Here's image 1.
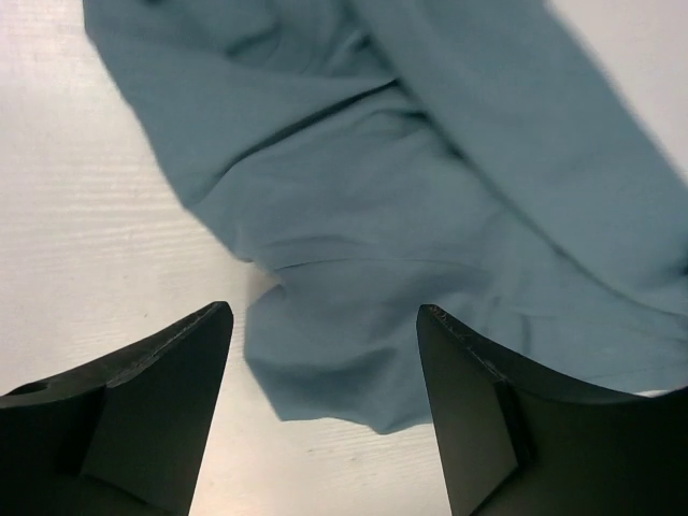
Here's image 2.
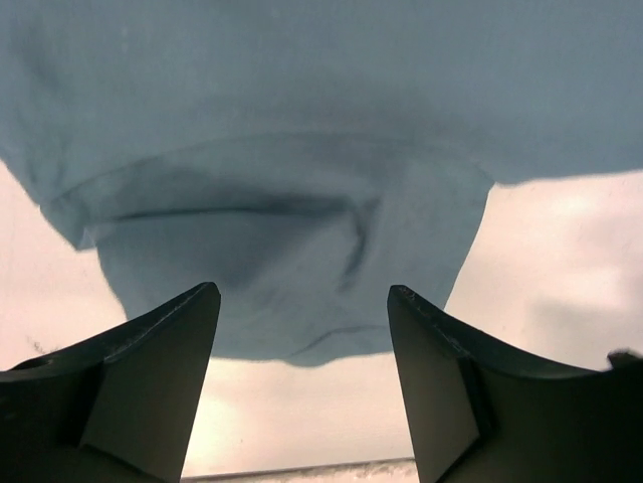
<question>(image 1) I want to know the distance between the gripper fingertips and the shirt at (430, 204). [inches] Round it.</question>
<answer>Roughly 6 in.</answer>
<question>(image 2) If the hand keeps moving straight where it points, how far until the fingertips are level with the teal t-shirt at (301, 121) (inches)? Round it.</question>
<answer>3 in along the approach axis.</answer>
